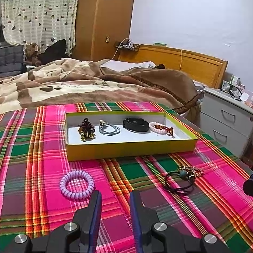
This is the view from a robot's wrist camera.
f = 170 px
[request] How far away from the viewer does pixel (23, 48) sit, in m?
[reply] 1.949
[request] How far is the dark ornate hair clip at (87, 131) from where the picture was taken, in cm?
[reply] 36.0
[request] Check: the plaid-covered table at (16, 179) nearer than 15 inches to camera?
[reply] yes
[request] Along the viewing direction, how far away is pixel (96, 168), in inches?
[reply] 10.5
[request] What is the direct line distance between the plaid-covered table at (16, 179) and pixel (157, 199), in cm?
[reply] 21.9
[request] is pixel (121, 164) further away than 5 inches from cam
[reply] yes
